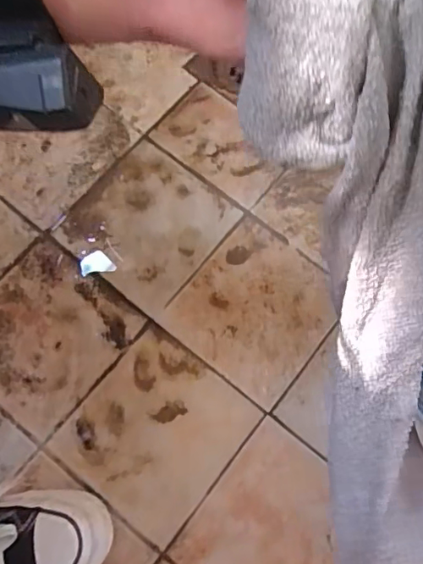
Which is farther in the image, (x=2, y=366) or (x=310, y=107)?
(x=2, y=366)

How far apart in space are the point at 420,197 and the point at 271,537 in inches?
14.32

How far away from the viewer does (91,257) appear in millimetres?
557

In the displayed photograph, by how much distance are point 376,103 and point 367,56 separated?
2.0 centimetres

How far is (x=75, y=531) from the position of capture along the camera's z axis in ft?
1.468

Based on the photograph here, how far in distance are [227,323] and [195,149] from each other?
20.1cm

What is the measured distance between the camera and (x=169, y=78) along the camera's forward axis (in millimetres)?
599

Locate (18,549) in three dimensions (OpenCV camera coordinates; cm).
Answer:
(-14.7, 21.1, 45.1)

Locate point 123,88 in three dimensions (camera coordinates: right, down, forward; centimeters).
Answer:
(-9.6, -22.7, 60.3)

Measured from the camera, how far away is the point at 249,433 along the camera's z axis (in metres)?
0.494

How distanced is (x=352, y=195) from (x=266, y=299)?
28.8 centimetres

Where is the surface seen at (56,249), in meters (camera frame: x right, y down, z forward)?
(-0.153, -0.036, 0.561)

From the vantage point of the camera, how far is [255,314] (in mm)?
521

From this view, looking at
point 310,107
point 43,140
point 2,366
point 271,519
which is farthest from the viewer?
point 43,140

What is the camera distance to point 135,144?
0.585 metres

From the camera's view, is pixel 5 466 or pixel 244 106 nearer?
pixel 244 106

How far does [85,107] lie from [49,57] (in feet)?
0.080

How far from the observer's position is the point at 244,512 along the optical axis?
477 millimetres

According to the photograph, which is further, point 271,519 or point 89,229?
point 89,229

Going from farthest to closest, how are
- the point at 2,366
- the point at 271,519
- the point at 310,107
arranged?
the point at 2,366 > the point at 271,519 > the point at 310,107

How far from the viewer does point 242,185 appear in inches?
22.05

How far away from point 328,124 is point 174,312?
0.337m

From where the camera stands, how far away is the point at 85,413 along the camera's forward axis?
1.701ft
